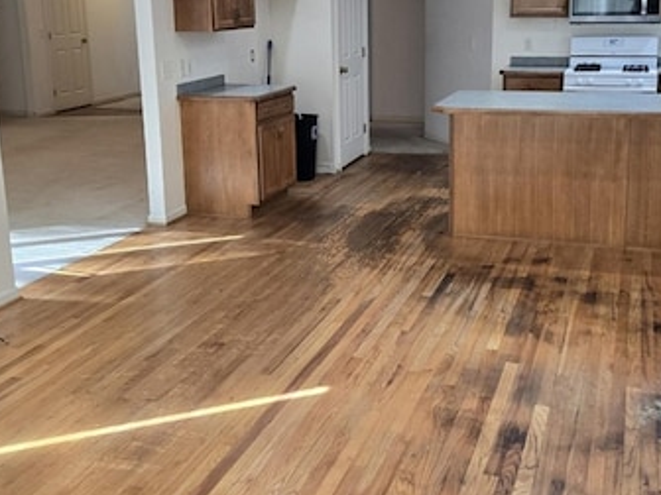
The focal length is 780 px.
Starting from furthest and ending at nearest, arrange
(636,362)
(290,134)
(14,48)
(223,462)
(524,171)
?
(14,48), (290,134), (524,171), (636,362), (223,462)

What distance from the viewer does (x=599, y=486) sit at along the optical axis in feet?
8.71

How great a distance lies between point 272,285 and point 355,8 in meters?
3.82

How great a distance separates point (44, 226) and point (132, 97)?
6.94 meters

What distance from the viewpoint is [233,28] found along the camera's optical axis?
19.1 ft

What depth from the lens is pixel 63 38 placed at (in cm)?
1091

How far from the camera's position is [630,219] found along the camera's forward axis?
4.90 m

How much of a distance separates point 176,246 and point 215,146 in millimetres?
914

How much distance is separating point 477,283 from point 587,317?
70 centimetres

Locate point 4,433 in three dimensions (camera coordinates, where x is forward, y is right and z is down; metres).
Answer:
(3.13, -1.25, 0.70)

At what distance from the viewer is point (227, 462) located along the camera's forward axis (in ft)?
9.44

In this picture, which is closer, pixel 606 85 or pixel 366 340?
pixel 366 340

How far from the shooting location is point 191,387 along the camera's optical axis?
3.42 metres

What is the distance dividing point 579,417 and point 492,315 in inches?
40.5

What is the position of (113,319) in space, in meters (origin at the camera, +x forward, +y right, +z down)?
(4.17, -1.13, 0.36)

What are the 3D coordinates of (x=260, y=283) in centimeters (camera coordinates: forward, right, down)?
(458, -40, 20)

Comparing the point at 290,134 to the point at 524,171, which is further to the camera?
the point at 290,134

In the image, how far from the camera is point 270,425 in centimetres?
310

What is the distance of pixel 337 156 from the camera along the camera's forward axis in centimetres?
721

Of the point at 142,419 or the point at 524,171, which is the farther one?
the point at 524,171

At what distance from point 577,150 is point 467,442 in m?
2.61

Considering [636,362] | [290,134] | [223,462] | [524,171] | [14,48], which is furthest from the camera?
[14,48]

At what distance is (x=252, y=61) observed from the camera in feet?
22.4
